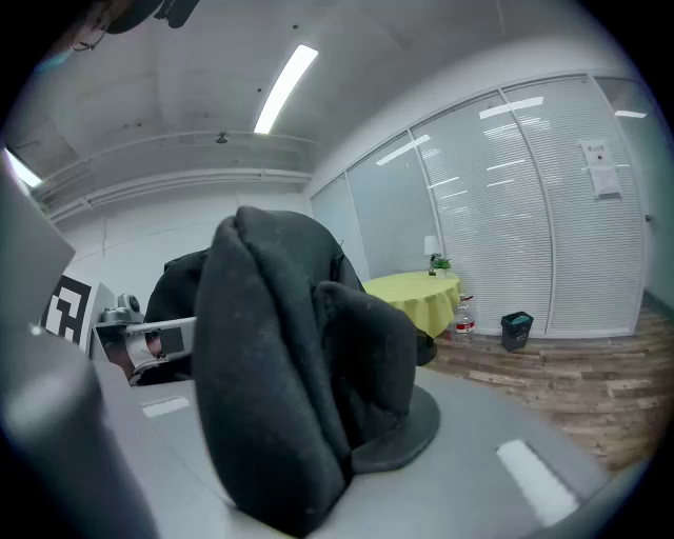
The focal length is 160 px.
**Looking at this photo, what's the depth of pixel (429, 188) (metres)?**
1.52 m

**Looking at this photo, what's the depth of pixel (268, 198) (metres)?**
2.95 m

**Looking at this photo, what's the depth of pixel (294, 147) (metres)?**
2.63 m

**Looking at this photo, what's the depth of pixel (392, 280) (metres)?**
1.70 m

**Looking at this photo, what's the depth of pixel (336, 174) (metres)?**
2.48 m

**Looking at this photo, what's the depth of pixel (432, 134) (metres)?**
1.29 m

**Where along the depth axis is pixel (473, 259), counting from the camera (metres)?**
1.34 m

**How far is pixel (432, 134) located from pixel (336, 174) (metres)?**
1.61 m

